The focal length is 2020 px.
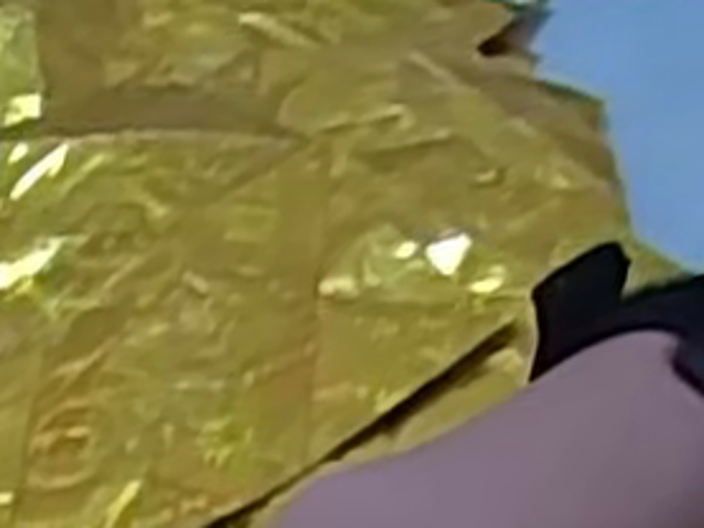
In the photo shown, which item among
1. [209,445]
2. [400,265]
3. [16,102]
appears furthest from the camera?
[16,102]

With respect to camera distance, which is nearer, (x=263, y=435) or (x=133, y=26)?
(x=263, y=435)

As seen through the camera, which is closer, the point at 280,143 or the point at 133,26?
the point at 280,143

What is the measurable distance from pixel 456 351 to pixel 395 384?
1.6cm

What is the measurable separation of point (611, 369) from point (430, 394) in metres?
0.10

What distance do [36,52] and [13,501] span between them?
150 mm

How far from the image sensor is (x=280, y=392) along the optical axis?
0.41 metres

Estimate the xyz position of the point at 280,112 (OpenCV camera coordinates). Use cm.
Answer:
(-1.7, -3.7, 49.1)

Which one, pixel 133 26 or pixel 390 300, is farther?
pixel 133 26

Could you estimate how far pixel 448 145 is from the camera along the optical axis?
0.49 metres

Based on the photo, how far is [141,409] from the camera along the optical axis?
41.1 centimetres

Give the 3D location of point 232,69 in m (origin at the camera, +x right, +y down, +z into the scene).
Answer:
(-0.031, -0.050, 0.515)

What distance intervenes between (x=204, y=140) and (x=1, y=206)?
50mm

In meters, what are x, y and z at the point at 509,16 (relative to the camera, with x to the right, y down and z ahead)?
(0.043, -0.068, 0.556)

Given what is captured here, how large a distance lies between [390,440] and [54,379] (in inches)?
2.83

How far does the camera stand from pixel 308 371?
16.58 inches

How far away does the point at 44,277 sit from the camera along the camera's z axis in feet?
1.47

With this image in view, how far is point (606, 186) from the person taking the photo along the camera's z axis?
1.584ft

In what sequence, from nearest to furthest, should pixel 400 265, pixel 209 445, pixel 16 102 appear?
pixel 209 445
pixel 400 265
pixel 16 102

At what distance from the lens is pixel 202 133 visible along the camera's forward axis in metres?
0.47

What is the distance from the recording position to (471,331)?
430mm

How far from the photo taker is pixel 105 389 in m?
0.42
